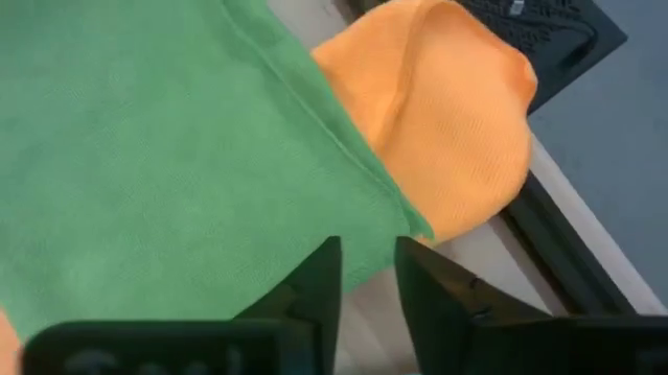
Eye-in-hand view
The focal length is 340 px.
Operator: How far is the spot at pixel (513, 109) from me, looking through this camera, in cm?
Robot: Roughly 18.1 cm.
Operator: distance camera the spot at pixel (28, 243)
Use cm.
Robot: Roughly 17.3 cm.
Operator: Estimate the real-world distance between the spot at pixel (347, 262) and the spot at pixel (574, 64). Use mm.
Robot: Roughly 504 mm.
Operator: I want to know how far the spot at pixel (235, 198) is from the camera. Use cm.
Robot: Roughly 17.5 cm.
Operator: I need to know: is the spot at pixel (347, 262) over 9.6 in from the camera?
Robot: No.
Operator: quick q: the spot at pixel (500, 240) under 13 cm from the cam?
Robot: No.
